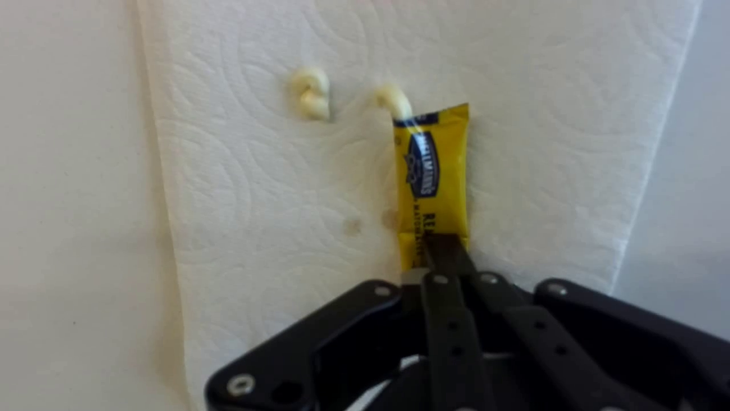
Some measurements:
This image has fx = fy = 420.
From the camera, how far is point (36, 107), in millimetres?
Approximately 160 mm
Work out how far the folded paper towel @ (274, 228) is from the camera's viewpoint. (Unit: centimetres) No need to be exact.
Approximately 17 cm
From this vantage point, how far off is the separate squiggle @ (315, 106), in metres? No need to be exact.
Approximately 0.15 m
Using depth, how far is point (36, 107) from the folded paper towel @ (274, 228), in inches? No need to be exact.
Approximately 4 in
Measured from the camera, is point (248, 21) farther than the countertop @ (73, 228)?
No
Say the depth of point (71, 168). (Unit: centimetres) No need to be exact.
Approximately 17 cm
